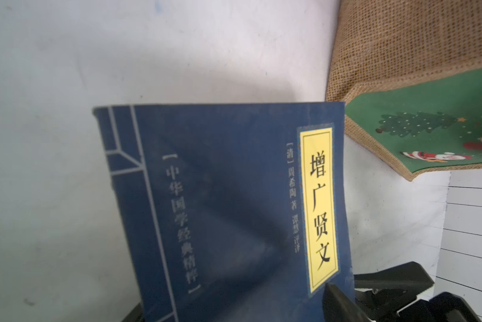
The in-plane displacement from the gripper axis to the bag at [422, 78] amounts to 4 in right and 3 in up.
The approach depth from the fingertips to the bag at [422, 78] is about 3 in.
